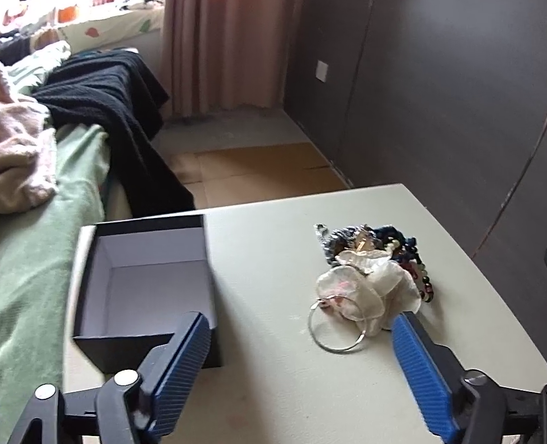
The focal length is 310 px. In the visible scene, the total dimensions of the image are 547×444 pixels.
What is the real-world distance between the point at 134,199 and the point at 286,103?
1210 mm

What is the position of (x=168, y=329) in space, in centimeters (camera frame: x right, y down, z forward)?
(-8.8, 8.8, 23.3)

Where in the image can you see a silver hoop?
[337, 330]

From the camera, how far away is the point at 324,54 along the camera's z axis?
1210mm

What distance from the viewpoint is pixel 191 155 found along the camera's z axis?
4.304 ft

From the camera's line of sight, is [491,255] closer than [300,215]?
No

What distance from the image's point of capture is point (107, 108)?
1.892 feet

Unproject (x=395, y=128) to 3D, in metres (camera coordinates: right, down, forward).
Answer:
(0.382, -0.304, 0.889)

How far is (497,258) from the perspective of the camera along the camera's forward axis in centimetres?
58.4

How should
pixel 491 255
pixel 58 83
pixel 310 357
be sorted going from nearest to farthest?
pixel 310 357 → pixel 491 255 → pixel 58 83

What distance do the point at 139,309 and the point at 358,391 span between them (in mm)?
195

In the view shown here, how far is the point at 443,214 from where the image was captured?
748mm

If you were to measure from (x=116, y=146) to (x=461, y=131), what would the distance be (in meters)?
0.83

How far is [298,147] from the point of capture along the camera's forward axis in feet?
4.65

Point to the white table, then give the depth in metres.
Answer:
(296, 425), 0.183 metres

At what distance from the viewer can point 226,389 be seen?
20.2 centimetres

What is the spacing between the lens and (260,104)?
5.365ft

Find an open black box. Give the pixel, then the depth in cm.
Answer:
(147, 286), 26.2 cm

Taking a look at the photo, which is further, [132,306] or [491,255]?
[491,255]

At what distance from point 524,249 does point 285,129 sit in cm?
129.1

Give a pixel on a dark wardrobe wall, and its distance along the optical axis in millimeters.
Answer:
(470, 62), 561 millimeters
